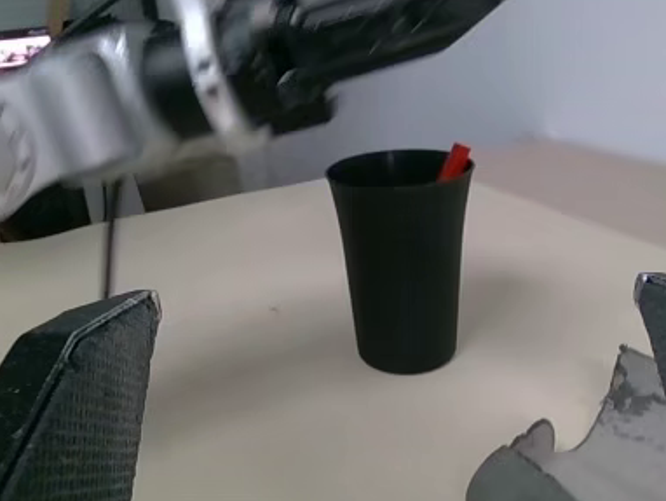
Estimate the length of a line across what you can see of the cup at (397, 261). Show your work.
True span ~ 6.6 cm
Edge pixels: (346, 261), (461, 261)
Span in the image = 461 - 346 = 115 px
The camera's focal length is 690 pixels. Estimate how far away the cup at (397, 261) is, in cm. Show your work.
Distance = focal length * true span / span in the image = 690 * 6.6 / 115 = 39.6 cm
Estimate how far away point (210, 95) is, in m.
0.277
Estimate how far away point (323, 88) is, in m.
0.280
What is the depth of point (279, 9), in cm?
26.9
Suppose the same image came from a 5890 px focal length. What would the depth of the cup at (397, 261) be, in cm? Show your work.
Distance = focal length * true span / span in the image = 5890 * 6.6 / 115 = 338.0 cm
